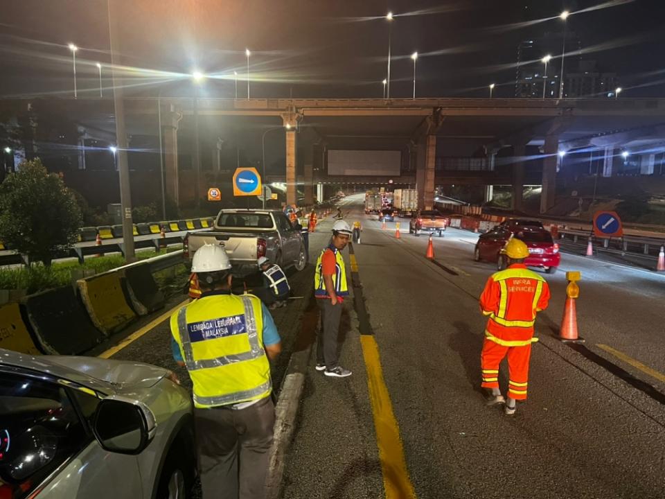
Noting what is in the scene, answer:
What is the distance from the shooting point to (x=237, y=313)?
103 inches

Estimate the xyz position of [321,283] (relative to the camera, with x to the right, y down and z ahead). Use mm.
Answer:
(-137, 402, 5344)

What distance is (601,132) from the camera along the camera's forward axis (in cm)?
6519

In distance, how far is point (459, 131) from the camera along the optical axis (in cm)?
6244

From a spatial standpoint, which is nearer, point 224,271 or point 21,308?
point 224,271

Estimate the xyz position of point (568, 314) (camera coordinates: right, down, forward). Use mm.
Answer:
(3678, 1021, 6957)

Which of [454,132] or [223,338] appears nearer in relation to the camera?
[223,338]

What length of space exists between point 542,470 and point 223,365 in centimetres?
263

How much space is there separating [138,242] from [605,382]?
16643 mm

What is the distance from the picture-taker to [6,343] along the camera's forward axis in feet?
16.2

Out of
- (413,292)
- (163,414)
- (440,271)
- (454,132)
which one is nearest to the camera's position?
(163,414)

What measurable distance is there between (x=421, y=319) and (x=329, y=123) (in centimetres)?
5324

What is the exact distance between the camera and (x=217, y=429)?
264cm

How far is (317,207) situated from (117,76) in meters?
52.6

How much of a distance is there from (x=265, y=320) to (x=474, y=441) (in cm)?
237

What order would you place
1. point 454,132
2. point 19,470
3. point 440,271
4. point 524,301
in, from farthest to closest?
point 454,132
point 440,271
point 524,301
point 19,470

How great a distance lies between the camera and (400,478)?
10.9 ft

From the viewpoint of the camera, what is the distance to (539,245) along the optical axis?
46.9ft

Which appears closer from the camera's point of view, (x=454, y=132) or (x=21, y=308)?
(x=21, y=308)

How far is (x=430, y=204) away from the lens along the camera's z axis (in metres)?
57.4

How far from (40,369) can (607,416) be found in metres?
4.80

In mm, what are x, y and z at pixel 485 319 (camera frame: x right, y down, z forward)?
(2768, 1262, 8086)

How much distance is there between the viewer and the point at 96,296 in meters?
6.82
